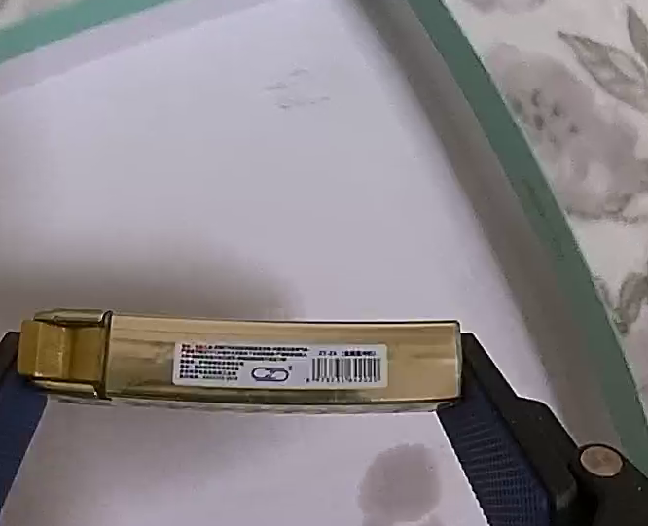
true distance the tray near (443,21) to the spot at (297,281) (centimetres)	9.3
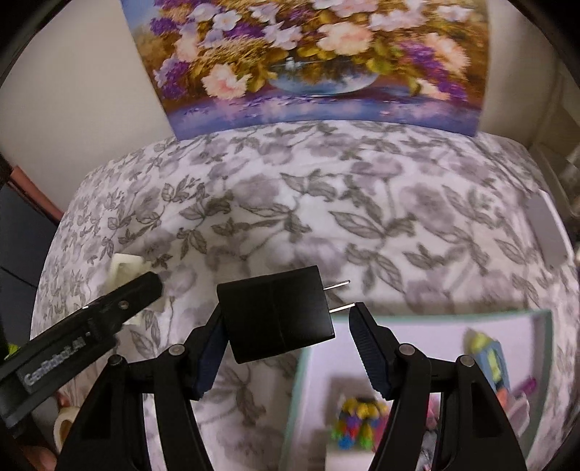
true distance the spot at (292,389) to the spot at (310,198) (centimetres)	20.1
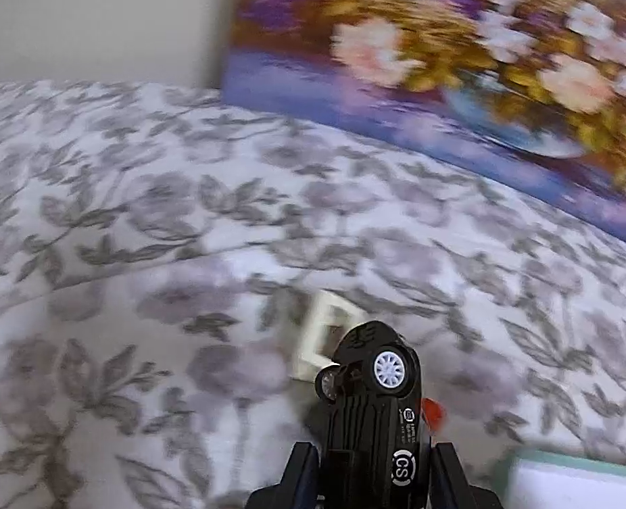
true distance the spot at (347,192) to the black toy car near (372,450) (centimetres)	29.4
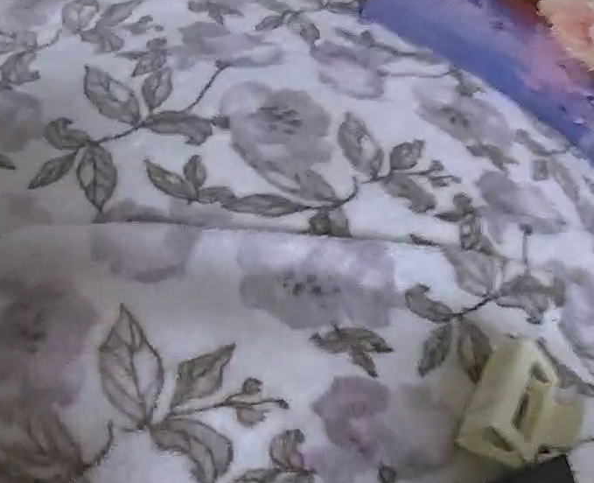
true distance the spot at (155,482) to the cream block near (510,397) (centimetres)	14.8
